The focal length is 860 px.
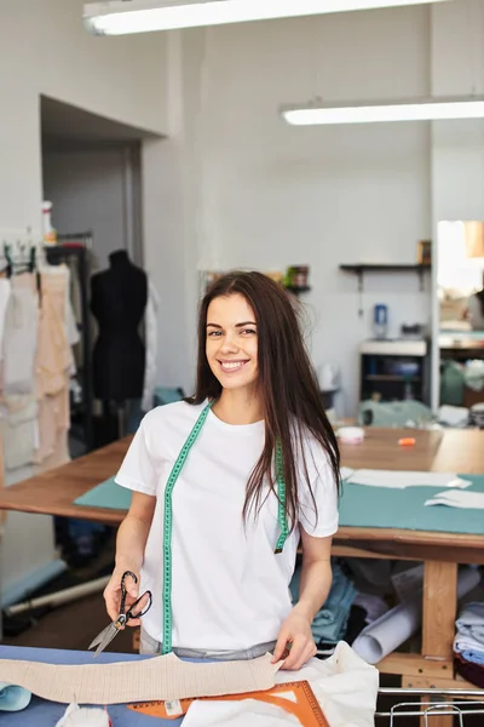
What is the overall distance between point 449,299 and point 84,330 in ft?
8.67

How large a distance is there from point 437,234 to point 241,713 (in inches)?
199

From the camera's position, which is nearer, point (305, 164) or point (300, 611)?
point (300, 611)

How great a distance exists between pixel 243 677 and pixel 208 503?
33cm

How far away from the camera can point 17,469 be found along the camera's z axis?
4352 millimetres

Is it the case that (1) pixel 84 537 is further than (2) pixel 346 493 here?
Yes

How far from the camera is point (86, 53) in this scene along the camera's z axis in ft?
16.3

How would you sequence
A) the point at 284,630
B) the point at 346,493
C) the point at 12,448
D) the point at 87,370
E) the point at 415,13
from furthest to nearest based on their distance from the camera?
1. the point at 415,13
2. the point at 87,370
3. the point at 12,448
4. the point at 346,493
5. the point at 284,630

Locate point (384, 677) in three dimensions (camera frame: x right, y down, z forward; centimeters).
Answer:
(52, 114, 314)

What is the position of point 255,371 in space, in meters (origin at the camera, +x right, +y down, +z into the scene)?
(0.03, 0.02, 1.68)

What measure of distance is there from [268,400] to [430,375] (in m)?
4.67

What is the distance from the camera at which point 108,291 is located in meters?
5.30

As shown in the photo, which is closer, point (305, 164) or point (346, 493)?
point (346, 493)

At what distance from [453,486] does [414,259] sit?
12.4 ft

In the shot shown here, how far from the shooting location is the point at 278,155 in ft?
21.7

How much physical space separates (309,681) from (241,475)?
1.31ft

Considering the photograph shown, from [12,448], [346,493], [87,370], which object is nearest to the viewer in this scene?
[346,493]

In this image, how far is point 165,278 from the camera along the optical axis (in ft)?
20.9

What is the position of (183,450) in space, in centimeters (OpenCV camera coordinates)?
(-11, 17, 167)

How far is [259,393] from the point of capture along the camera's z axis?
170 centimetres

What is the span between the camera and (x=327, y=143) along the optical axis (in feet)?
21.2

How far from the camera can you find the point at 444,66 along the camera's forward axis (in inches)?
234

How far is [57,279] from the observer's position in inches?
173
